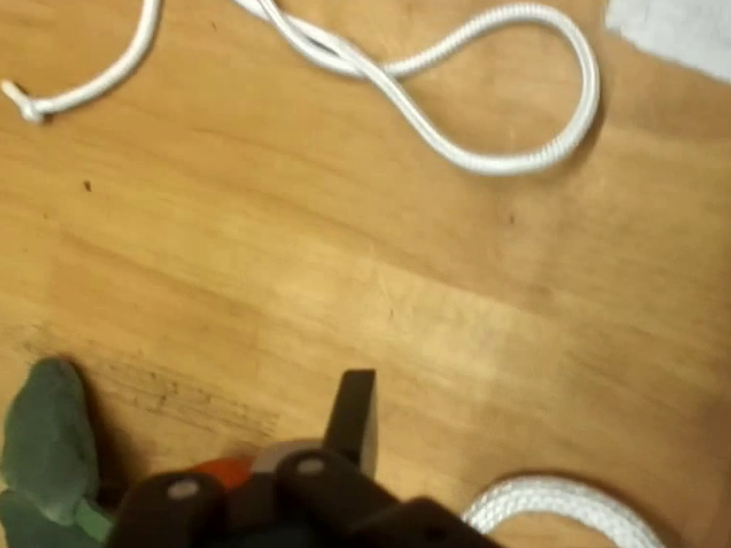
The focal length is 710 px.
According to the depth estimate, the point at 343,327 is 31.0 cm from the camera.
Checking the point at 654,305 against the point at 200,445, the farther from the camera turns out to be the point at 200,445.
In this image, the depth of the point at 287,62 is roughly 30.9 cm.
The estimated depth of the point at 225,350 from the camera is 33.1 cm.
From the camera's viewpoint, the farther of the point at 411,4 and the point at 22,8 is the point at 22,8.
